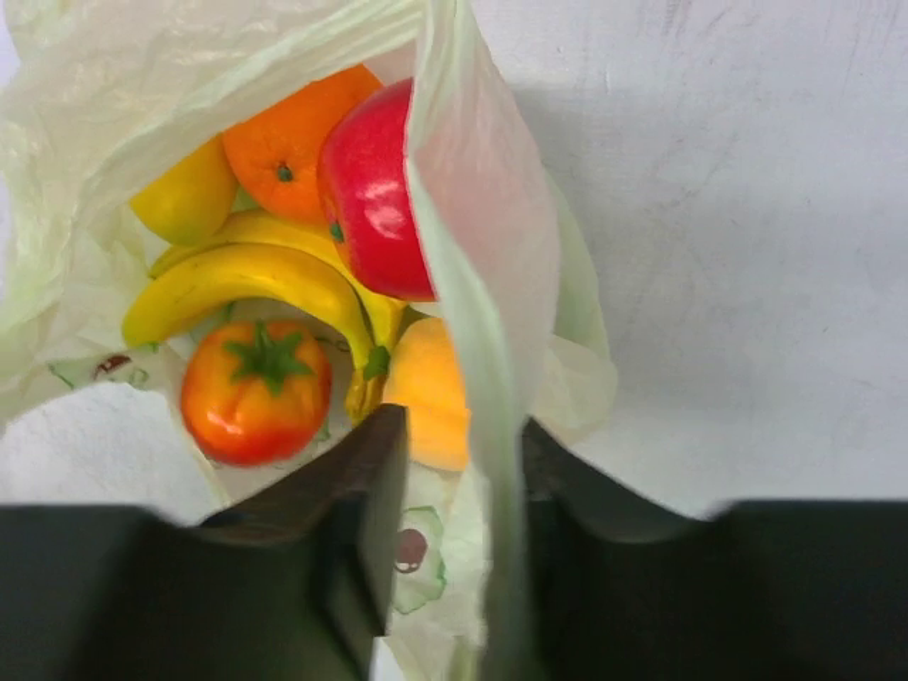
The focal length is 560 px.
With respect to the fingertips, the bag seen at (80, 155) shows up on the left side of the frame.
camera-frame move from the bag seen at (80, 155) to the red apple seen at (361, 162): 9.7cm right, 0.6cm down and 0.9cm back
